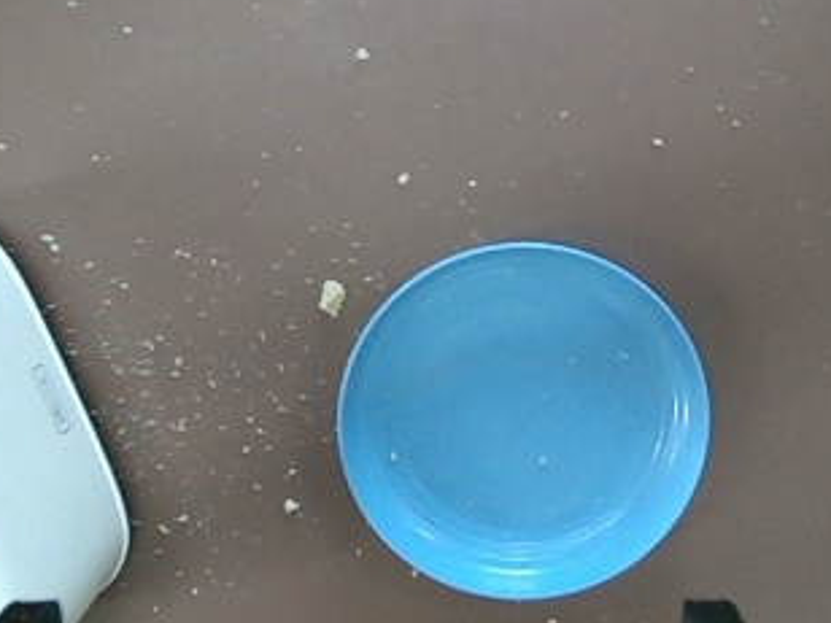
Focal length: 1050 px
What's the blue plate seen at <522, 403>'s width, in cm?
19.6

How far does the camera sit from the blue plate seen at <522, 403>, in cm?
56.9

